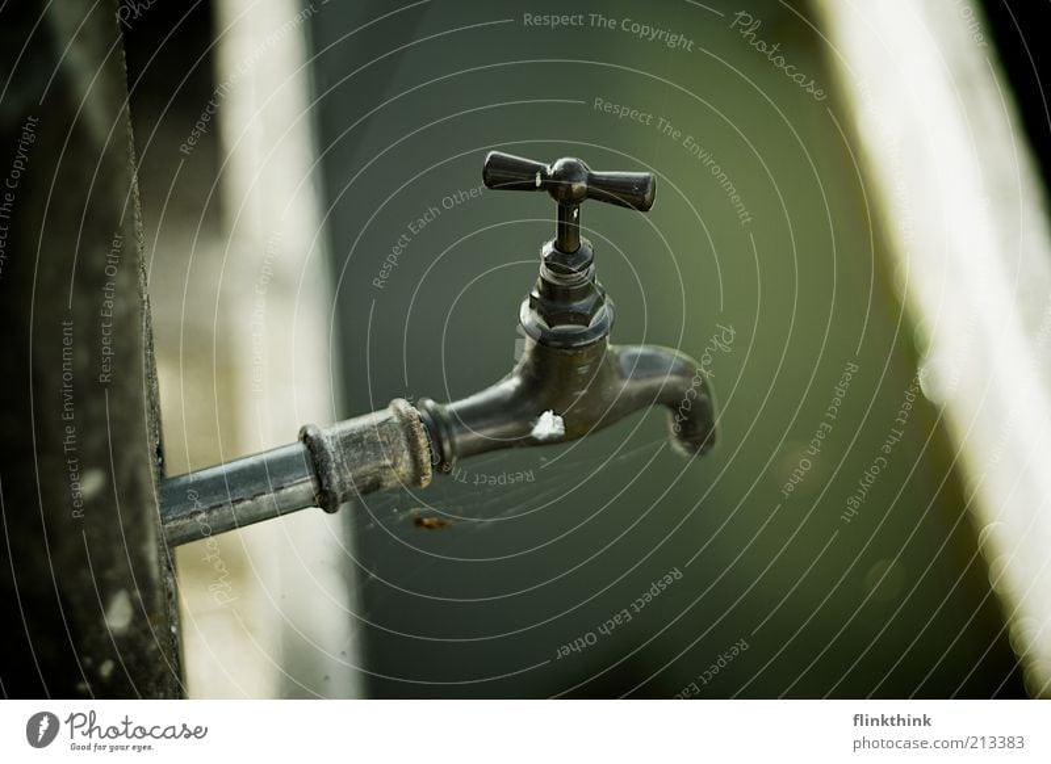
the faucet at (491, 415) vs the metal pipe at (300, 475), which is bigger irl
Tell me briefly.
The faucet, at its longest.
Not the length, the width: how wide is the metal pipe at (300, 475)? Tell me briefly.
I'd estimate 23 millimetres.
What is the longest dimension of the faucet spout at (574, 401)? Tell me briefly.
Roughly 109 millimetres.
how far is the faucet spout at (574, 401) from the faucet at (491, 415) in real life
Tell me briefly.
Roughly 32 millimetres.
